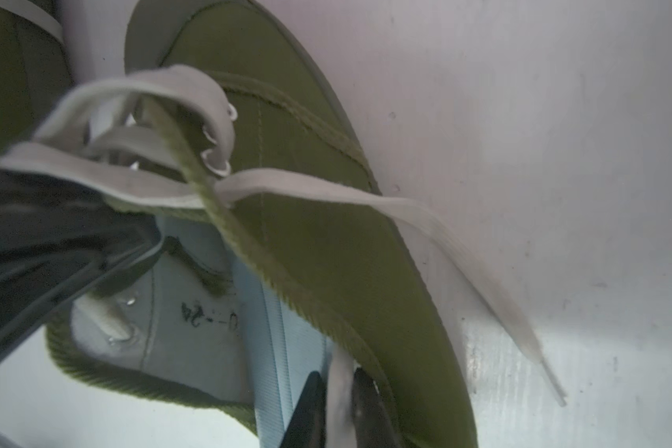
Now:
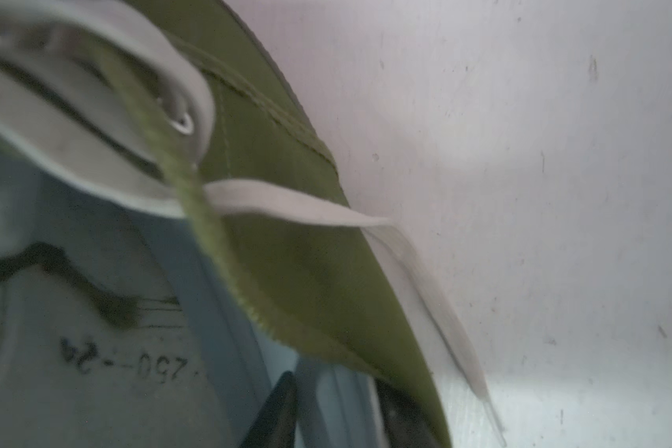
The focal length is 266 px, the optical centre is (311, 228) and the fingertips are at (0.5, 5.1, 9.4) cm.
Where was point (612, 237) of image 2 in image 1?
out of view
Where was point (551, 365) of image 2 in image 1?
[600, 311]
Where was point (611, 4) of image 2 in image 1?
out of view
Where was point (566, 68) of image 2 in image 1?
out of view
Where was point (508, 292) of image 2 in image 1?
[543, 235]
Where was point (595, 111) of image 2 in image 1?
out of view
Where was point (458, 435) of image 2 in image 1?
[501, 378]
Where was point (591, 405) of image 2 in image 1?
[656, 353]
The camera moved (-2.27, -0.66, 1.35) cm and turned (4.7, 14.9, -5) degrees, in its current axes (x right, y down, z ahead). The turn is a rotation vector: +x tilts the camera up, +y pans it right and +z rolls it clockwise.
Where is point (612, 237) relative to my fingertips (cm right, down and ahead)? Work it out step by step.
In image 1: out of view, so can't triangulate
Depth by eye ~ 11.4 cm
Right of the camera = (x - centre x) * depth / focal length = (612 - 311) * 11.4 / 266 = 12.9 cm
Down from the camera = (y - centre y) * depth / focal length = (237 - 228) * 11.4 / 266 = 0.4 cm
Offset = (right, down, depth) - fingertips = (12.9, 0.4, 11.4) - (0.5, 5.1, 9.4) = (12.4, -4.7, 2.0) cm
Would the fingertips close on that exact spot? no
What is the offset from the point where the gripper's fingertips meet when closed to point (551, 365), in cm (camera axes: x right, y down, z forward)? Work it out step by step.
In image 1: (600, 311)
Lens distortion: small
With the camera's turn undone = (600, 311) rotated by (-4.7, -14.9, 5) degrees = (479, 335)
Parallax in x = 479 - 551 = -72 px
Pixels from centre = 479 - 311 = 168 px
Depth = (focal length * move right - pixels from centre * move ahead) / parallax = (266 * (-2.27) - 168 * 1.35) / (-72) = (-603.82 - 226.8) / (-72) = -830.62 / (-72) = 11.5 cm
Right of the camera ~ 10.4 cm
Down from the camera ~ 5.5 cm
Offset = (right, down, depth) - fingertips = (10.4, 5.5, 11.5) - (0.5, 5.1, 9.4) = (9.9, 0.4, 2.1) cm
Would the fingertips close on that exact spot? no
